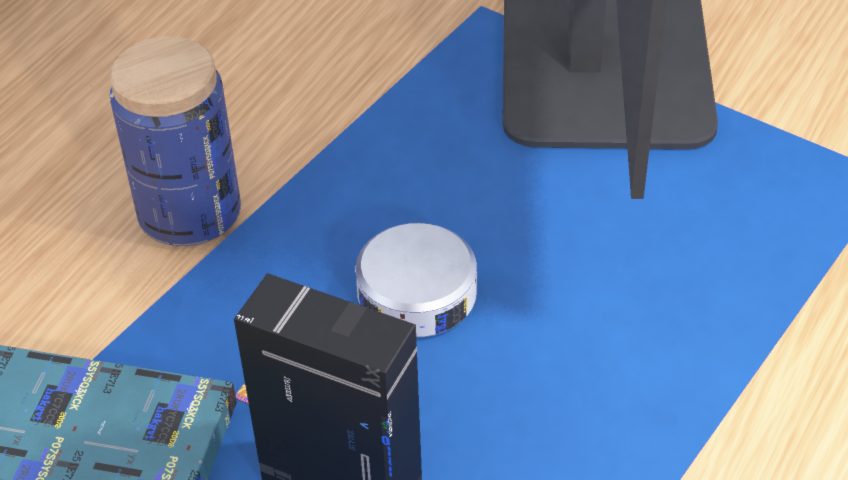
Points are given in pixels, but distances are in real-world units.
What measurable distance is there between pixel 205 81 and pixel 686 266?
0.369 metres

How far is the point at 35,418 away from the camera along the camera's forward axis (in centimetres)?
96.9

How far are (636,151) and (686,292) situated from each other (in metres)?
0.183

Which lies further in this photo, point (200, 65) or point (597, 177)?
point (597, 177)

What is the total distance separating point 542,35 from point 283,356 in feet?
1.658

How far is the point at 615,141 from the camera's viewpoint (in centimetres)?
116.3

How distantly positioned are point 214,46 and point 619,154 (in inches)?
14.24

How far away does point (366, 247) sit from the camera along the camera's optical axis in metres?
1.053

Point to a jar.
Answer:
(175, 140)

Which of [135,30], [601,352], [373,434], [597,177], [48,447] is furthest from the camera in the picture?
[135,30]

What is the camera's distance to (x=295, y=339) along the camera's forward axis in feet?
2.723

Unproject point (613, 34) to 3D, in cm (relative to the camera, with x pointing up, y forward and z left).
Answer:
(17.3, 125.3, -15.9)

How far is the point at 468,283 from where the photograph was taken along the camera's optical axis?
3.382 feet

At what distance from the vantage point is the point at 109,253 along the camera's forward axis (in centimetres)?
110.5

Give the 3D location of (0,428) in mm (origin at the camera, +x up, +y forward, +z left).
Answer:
(-122, 964, 274)

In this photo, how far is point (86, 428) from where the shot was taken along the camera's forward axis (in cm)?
96.3

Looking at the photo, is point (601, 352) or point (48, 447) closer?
point (48, 447)

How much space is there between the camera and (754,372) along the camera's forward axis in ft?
3.322
